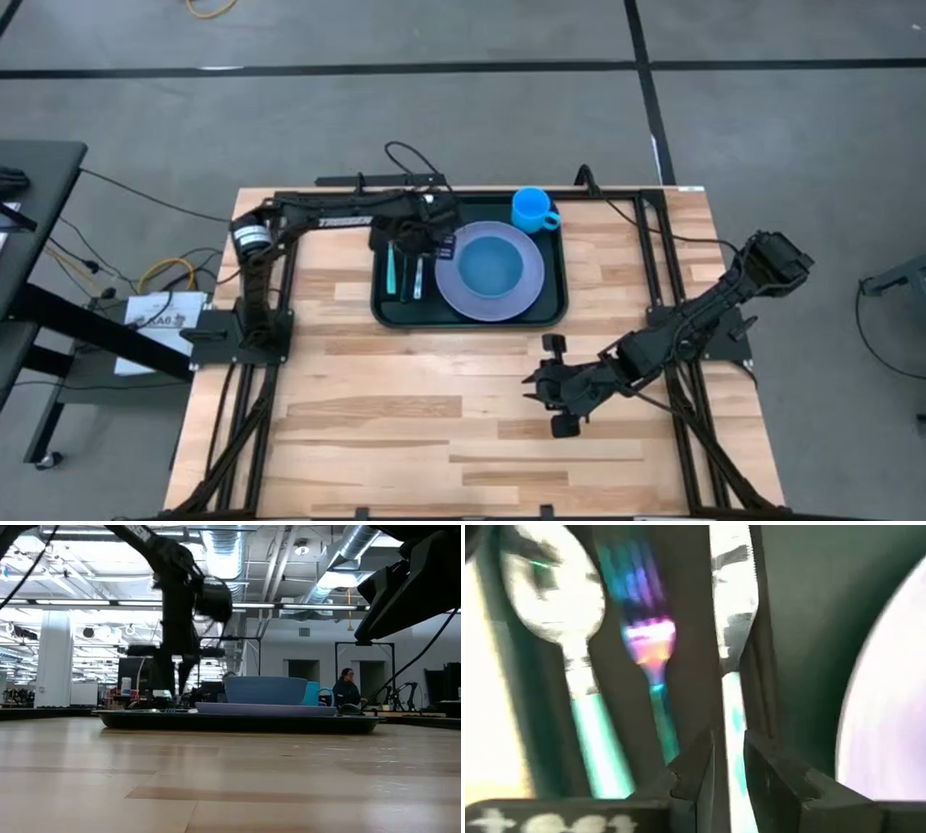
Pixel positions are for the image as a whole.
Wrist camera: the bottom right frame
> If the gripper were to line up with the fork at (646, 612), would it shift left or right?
left
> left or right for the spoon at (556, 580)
left
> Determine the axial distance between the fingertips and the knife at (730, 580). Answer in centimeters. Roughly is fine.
5 centimetres
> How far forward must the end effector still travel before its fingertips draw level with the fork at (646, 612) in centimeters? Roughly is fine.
5 centimetres
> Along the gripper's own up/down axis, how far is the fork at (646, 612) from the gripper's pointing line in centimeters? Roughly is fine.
up: 4 centimetres
